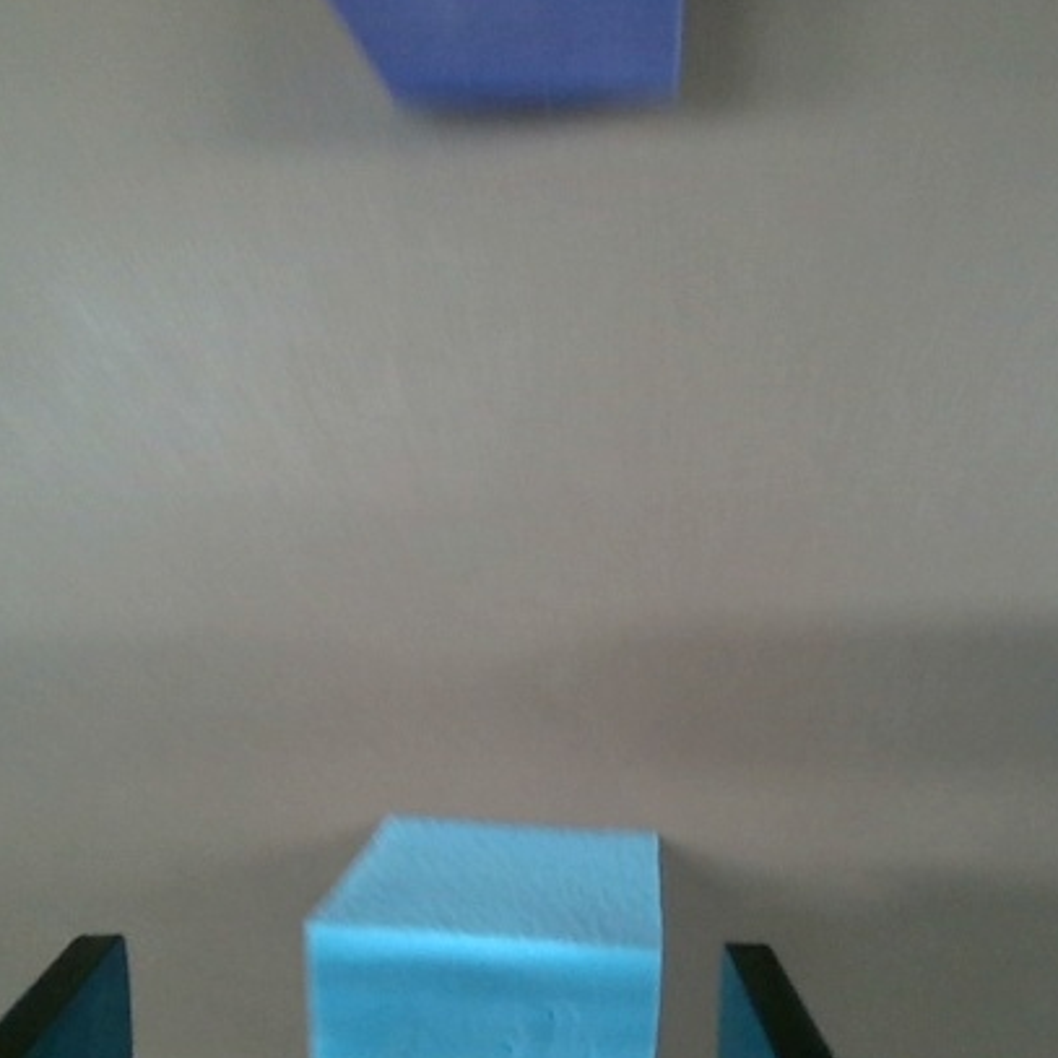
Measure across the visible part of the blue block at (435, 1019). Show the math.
Physical size ~ 5.8 cm
Edges: (310, 1019), (658, 1019)
Size in the image = 658 - 310 = 348 px
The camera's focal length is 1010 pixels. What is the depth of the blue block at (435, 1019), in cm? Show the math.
Depth = focal length * physical size / size in the image = 1010 * 5.8 / 348 = 16.8 cm
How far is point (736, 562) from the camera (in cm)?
21.3
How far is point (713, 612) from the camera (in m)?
0.21
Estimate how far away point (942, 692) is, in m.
0.21
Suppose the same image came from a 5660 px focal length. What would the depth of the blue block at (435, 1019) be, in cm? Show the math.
Depth = focal length * physical size / size in the image = 5660 * 5.8 / 348 = 94.3 cm
